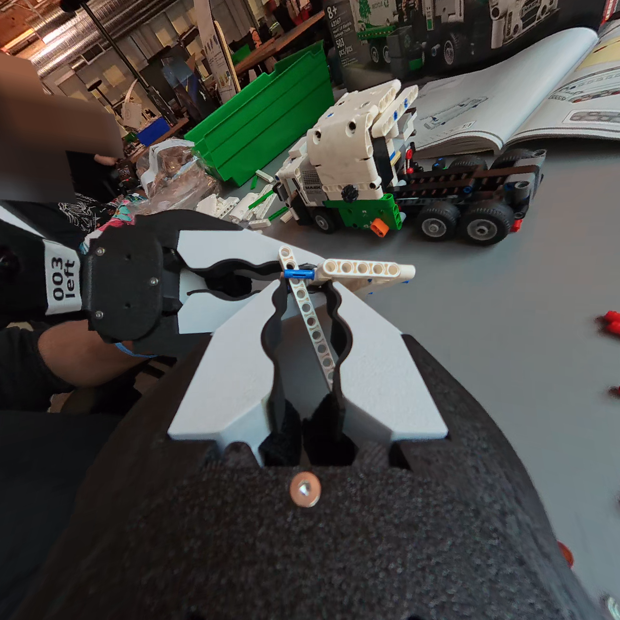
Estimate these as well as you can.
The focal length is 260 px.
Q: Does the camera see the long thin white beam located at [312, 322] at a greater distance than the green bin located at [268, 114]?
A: Nope
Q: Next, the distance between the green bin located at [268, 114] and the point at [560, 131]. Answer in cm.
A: About 44.6 cm
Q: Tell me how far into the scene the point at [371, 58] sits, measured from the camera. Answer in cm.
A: About 42.8 cm
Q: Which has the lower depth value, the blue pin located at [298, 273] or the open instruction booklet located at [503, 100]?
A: The blue pin
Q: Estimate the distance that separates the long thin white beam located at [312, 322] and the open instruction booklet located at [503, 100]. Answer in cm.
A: About 29.3 cm
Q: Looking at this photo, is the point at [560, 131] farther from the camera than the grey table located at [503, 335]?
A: Yep
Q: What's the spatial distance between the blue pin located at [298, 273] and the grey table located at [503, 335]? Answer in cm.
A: About 12.0 cm
